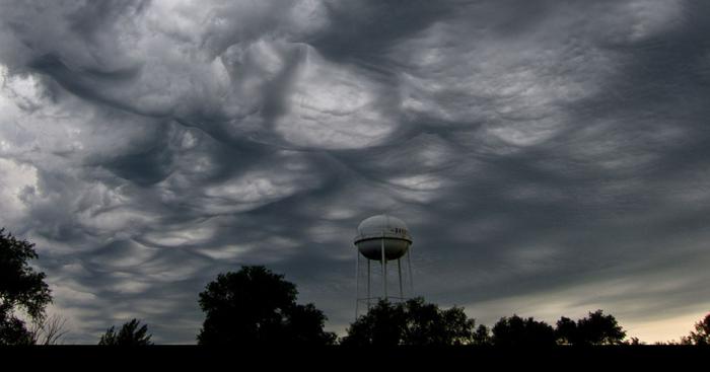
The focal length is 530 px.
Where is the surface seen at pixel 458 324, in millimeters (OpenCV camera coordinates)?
(11598, 15502, 59094)

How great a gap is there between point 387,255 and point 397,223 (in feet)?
10.3

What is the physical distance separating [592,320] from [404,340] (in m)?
31.7

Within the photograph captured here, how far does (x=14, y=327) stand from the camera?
41.5 metres

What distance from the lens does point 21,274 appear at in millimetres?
43000

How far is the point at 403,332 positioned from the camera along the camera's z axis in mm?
55281

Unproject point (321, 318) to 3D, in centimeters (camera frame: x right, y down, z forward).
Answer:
(-370, 1448, 5772)

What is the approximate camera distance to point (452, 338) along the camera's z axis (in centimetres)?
5866

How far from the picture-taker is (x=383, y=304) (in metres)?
54.6

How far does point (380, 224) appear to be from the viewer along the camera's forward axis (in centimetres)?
4825

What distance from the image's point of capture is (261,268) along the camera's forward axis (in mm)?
57812

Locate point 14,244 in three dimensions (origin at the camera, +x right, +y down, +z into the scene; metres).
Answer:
(-27.74, 4.80, 43.19)

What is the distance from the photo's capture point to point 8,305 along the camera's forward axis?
1661 inches

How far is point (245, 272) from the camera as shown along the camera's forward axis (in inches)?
2244
